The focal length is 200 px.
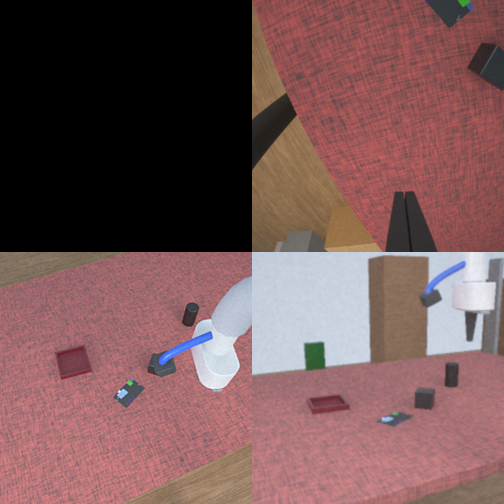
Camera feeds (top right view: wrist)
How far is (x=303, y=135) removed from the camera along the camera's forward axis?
1.349 meters

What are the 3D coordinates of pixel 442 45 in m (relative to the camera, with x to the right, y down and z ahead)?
(0.090, -0.113, 0.251)

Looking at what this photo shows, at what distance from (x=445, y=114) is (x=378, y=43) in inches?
5.87

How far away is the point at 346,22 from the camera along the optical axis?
24.0 cm

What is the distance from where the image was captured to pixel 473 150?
1.081 feet

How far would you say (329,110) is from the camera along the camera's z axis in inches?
11.76

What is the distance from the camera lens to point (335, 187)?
1568 millimetres

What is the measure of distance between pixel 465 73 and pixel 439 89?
1.87 inches

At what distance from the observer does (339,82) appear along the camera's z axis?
0.914ft

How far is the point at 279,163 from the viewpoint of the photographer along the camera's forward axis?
147.3cm

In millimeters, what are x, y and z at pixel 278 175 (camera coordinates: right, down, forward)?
(-873, 427, 1534)

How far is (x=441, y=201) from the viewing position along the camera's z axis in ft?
1.281

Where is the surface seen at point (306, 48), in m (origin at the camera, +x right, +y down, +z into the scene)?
(-0.104, -0.111, 0.256)

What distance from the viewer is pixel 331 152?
1.096 feet
